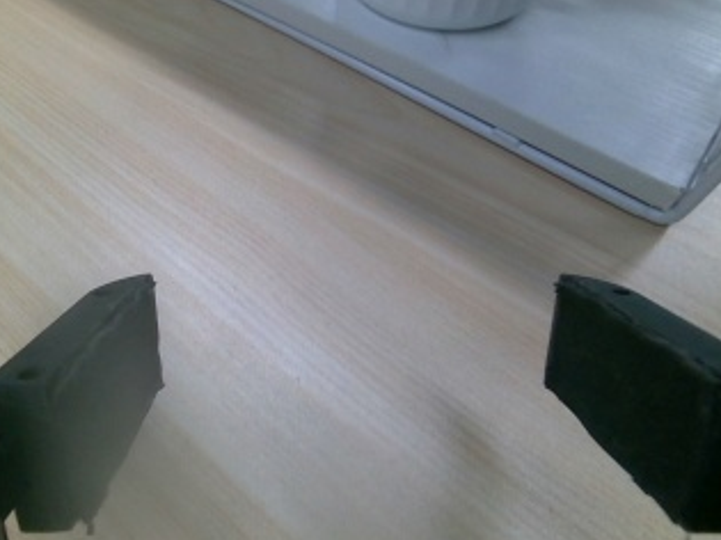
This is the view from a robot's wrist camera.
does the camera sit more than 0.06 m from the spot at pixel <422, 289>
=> Yes
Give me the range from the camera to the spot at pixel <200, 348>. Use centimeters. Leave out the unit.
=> 13.5
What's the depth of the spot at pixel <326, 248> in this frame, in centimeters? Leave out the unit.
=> 15.7
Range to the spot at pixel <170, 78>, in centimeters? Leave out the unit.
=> 19.5
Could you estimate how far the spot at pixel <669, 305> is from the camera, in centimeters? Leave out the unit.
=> 15.8
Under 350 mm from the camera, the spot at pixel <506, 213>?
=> Yes
